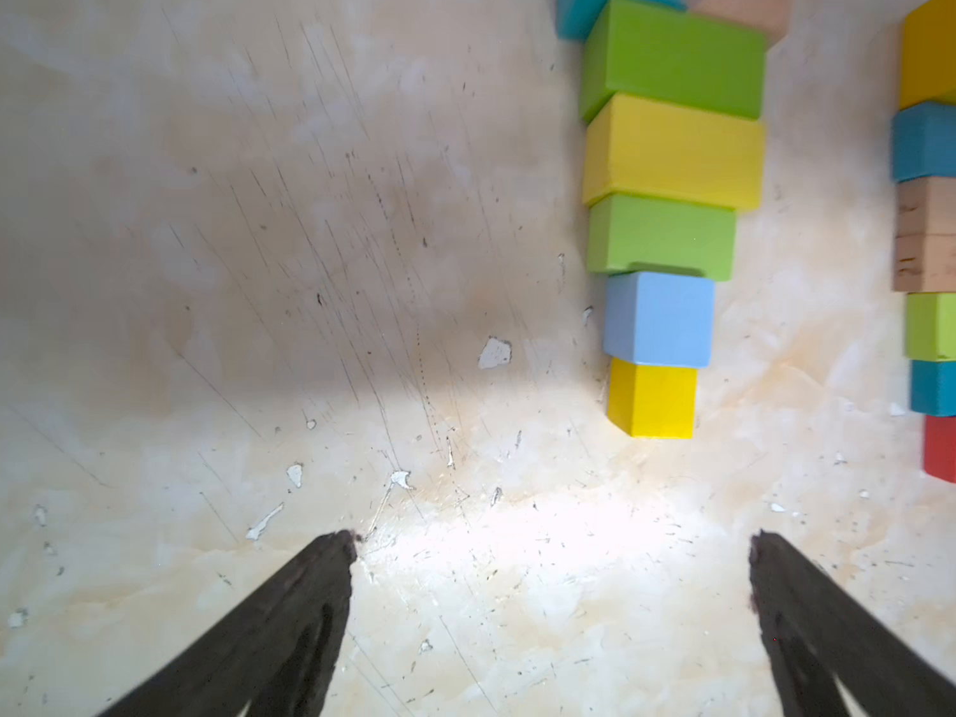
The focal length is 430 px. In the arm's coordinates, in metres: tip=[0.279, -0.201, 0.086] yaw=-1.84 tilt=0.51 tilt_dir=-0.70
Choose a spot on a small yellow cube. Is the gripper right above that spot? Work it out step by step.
Small yellow cube: at (654, 399)
Spot straight below the gripper: (498, 455)
Offset right in the image ≈ 0.053 m
Offset up in the image ≈ 0.024 m
Image right, in the arm's axes = (cos(yaw), sin(yaw)) = (cos(-1.84), sin(-1.84)) = (-0.266, -0.964)
Image up, in the arm's axes = (-sin(yaw), cos(yaw)) = (0.964, -0.266)
Move = offset right × image right + offset up × image up = 0.053 × (-0.266, -0.964) + 0.024 × (0.964, -0.266) = (0.009, -0.057) m
Goal = tip + move = (0.279, -0.201) + (0.009, -0.057) = (0.288, -0.258) m
Length of the move = √(0.009² + (-0.057)²) = 0.058 m
Lined up (within 0.02 m)? 0.058 ≥ 0.02, so no
